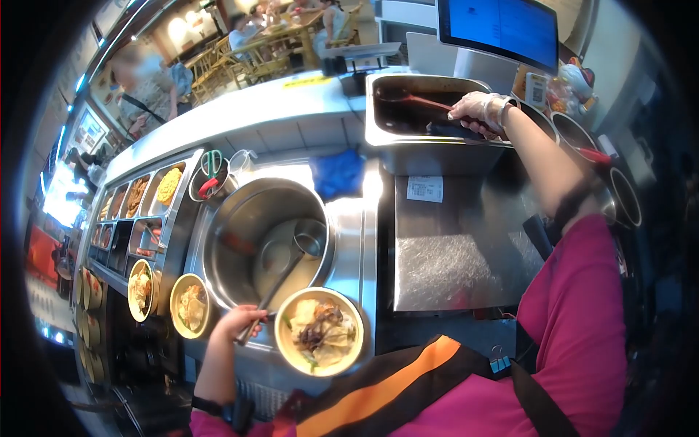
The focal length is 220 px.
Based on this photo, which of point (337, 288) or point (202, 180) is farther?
point (202, 180)

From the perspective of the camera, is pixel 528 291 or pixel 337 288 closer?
pixel 528 291

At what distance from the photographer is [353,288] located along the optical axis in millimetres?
524

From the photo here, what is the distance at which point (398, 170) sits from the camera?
48.3cm

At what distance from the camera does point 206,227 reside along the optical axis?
0.634m

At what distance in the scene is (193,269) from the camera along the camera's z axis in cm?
57.2

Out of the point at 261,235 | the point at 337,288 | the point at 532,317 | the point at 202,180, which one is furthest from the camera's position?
the point at 261,235

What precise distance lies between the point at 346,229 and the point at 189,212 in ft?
1.971

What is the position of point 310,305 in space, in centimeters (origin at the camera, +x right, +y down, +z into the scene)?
(-11.2, 16.0, 45.1)

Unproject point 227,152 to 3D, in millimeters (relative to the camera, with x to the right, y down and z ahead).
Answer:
(-507, -294, 690)

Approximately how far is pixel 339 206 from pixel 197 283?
50.6 cm

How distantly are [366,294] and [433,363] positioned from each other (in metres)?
0.282

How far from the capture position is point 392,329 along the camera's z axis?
1099 millimetres

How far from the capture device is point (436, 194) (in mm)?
463

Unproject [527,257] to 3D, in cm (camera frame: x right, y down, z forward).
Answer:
(35.7, 5.8, 38.8)

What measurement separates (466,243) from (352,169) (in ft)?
1.227

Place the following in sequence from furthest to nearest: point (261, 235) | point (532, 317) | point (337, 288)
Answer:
point (261, 235) → point (337, 288) → point (532, 317)

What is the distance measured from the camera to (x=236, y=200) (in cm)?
65.1

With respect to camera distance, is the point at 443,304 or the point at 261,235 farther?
the point at 261,235

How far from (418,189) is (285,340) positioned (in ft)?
1.495

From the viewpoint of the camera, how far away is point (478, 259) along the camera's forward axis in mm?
402

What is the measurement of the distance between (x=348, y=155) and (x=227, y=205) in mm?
438

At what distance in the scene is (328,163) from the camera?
64.2 centimetres
